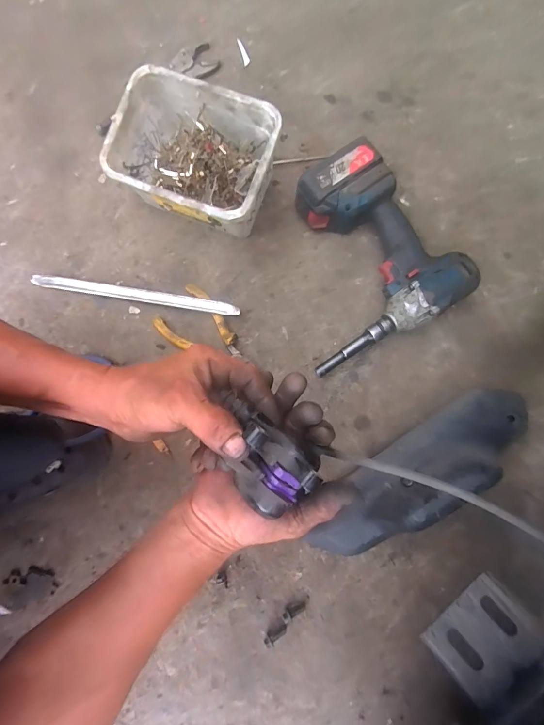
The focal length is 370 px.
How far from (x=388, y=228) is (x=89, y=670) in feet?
1.698

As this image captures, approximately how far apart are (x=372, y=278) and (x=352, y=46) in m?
0.402

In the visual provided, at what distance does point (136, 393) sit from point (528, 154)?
26.89 inches

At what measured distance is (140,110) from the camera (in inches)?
18.28

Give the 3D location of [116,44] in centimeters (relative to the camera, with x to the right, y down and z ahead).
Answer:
(-25.8, -52.6, 60.5)

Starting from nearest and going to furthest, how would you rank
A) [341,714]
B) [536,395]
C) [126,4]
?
[341,714] < [536,395] < [126,4]

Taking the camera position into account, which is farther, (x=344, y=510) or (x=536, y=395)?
(x=536, y=395)

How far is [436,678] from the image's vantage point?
42.7 centimetres

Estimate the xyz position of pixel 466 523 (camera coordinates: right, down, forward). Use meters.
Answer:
(0.243, 0.200, 0.456)

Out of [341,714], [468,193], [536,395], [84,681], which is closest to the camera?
[84,681]

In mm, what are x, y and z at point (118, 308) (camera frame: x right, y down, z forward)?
(-210, -74, 501)

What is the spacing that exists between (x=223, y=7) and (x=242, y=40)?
3.65 inches

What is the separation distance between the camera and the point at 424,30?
0.602 m

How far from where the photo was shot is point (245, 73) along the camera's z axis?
1.945 feet

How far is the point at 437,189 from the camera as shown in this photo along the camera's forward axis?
0.545 meters

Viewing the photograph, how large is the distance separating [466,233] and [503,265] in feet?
0.226

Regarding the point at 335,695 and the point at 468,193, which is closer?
the point at 335,695

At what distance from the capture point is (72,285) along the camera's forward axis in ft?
1.654

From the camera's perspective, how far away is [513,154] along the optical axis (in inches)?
22.44

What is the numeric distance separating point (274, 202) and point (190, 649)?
1.922 feet

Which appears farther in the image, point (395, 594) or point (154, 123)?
point (154, 123)

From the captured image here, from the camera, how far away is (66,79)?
60.1 cm

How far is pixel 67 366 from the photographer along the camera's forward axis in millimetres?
260
